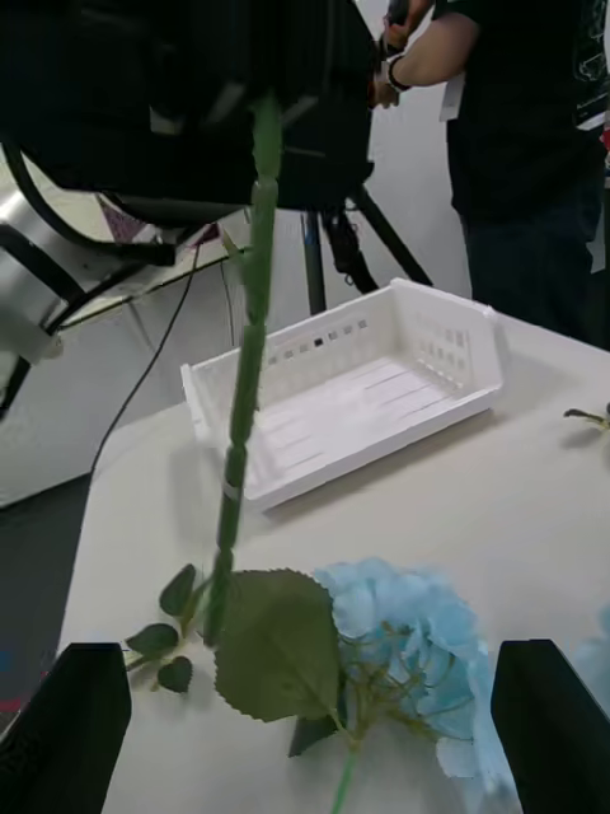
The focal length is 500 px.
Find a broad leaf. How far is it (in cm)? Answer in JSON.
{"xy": [273, 645], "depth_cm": 29.7}
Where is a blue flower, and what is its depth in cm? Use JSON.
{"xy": [418, 642], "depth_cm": 29.6}
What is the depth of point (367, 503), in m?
0.535
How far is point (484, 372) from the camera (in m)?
0.608
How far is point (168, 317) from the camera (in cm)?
209.4
